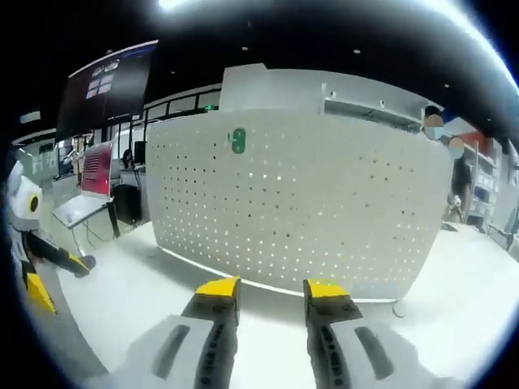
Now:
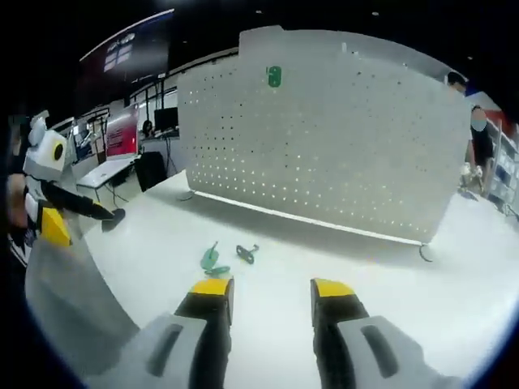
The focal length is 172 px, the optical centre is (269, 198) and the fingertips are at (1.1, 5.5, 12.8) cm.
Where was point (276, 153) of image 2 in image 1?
[242, 217]
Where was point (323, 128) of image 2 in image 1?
[293, 189]
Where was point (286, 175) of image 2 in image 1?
[252, 239]
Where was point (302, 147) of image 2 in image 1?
[270, 211]
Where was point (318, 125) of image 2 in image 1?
[287, 187]
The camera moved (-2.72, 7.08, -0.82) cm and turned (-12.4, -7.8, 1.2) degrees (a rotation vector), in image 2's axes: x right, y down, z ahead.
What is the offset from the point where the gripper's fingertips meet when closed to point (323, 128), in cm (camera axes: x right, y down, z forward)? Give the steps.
Same point in image 1: (293, 189)
Lens distortion: too large to triangulate
Depth ≈ 28.5 cm
Right of the camera ≈ 9.8 cm
Down from the camera ≈ -12.9 cm
From the fingertips = (right, down, depth) - fingertips = (9.8, -12.9, 28.5) - (1.1, 5.5, 12.8) = (8.7, -18.4, 15.7) cm
Between the fingers? no
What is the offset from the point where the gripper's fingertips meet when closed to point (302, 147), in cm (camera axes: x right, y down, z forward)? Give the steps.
Same point in image 1: (270, 211)
Lens distortion: too large to triangulate
Depth ≈ 31.8 cm
Right of the camera ≈ 6.3 cm
Down from the camera ≈ -10.1 cm
From the fingertips = (right, down, depth) - fingertips = (6.3, -10.1, 31.8) - (1.1, 5.5, 12.8) = (5.2, -15.6, 19.0) cm
Between the fingers? no
